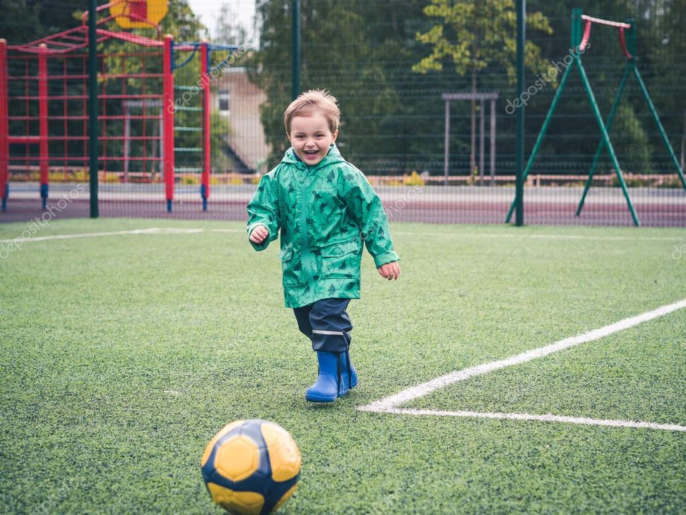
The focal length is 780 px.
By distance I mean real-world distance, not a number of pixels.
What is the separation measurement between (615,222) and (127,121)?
9855mm

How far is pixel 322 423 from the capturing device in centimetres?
292

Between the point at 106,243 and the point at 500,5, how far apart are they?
42.6ft

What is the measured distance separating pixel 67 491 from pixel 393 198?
53.0ft

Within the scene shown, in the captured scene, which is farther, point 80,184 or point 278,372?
point 80,184

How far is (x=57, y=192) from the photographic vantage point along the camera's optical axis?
22594mm

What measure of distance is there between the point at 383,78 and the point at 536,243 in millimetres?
8818

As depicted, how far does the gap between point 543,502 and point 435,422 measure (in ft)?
2.46

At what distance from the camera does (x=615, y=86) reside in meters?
19.6

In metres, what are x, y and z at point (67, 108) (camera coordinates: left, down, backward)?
(9.72, -5.25, -27.70)

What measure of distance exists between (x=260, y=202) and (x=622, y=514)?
191 centimetres

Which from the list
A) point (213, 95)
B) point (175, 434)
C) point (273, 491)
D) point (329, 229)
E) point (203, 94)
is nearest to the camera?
point (273, 491)

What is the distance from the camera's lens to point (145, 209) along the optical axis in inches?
597

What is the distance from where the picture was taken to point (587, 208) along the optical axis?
50.9 feet

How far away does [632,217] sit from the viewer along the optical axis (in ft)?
38.5

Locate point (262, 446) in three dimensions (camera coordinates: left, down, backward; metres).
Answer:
(0.22, 0.52, -2.16)

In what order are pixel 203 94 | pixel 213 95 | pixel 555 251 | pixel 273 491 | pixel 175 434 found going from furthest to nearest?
pixel 213 95 → pixel 203 94 → pixel 555 251 → pixel 175 434 → pixel 273 491

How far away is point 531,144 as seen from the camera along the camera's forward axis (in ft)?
71.4

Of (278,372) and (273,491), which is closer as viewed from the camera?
(273,491)

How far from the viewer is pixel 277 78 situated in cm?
1752

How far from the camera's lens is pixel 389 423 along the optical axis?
9.57 feet

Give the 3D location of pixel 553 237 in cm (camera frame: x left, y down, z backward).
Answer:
(-261, -24, -970)

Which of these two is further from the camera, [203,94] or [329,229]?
[203,94]
